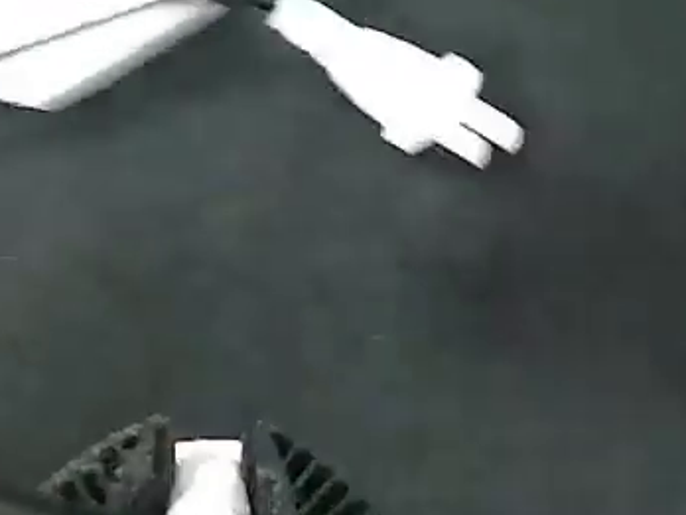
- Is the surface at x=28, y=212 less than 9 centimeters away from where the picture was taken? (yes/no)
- no
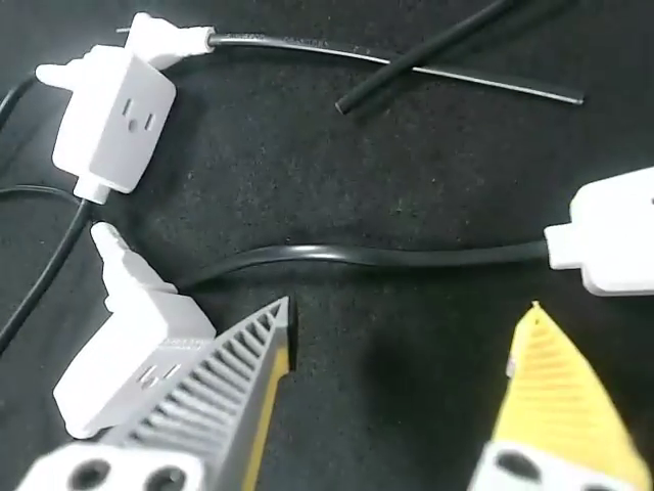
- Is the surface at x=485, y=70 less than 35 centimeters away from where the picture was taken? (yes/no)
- yes
